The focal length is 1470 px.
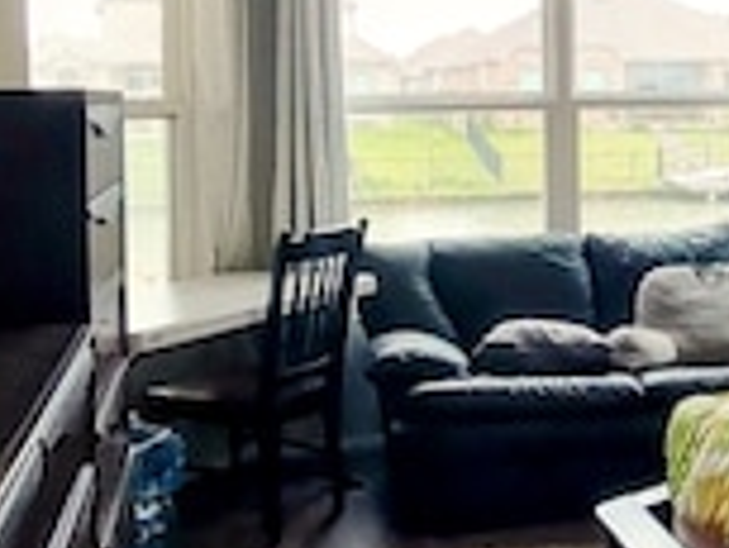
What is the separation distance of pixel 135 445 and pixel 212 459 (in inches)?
39.5

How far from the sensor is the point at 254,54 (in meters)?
5.23

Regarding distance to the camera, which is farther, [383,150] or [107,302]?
[383,150]

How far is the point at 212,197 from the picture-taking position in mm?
5211

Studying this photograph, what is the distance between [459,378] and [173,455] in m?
0.85

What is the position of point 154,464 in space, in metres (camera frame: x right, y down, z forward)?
(-0.56, 0.52, 4.27)

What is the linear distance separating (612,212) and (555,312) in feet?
2.44

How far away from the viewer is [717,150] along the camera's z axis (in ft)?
18.5

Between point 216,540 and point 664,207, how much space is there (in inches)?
88.3

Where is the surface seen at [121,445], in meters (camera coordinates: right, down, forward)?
(-0.49, 0.35, 3.25)

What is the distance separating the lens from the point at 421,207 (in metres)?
5.54

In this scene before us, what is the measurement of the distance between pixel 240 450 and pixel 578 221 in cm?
158

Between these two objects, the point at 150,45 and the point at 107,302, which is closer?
the point at 107,302

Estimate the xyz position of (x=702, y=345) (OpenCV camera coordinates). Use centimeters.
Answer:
(112, 24, 478)

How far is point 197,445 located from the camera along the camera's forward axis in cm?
521

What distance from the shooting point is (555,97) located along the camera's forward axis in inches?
218

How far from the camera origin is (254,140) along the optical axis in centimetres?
530

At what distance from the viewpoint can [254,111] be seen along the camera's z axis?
5.27m

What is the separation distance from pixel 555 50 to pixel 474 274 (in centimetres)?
99

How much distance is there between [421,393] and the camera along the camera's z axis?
439 cm
